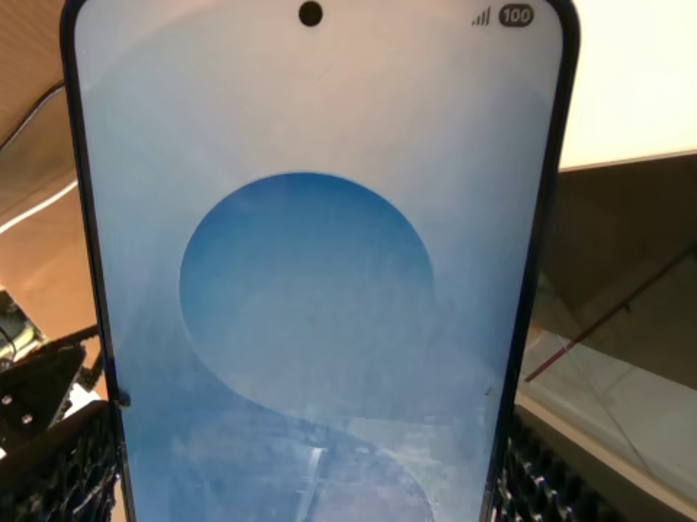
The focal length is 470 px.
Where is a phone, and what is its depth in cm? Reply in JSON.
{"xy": [318, 138], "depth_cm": 7.5}
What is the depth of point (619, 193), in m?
0.758
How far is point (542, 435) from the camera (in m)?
0.077
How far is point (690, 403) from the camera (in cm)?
157.4
